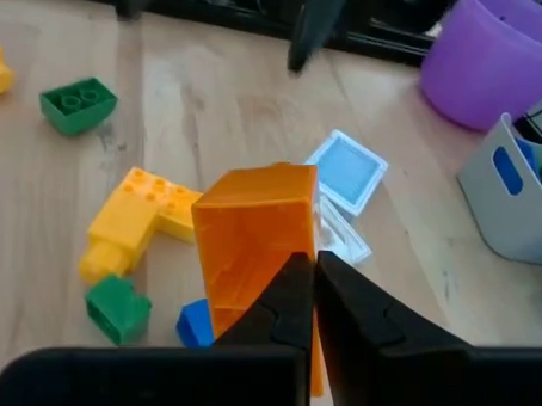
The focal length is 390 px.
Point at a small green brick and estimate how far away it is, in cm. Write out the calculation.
Pixel: (118, 306)
Opposite edges: (97, 283), (141, 333)
Span in pixels = √((141 - 97)² + (333 - 283)²) = 67 px
True span ≈ 3.8 cm
Depth = focal length · true span / span in pixels = 390 · 3.8 / 67 = 22.1 cm
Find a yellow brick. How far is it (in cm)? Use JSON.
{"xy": [137, 216], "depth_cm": 24.7}
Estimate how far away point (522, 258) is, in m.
0.380
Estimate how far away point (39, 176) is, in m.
0.274
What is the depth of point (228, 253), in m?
0.109
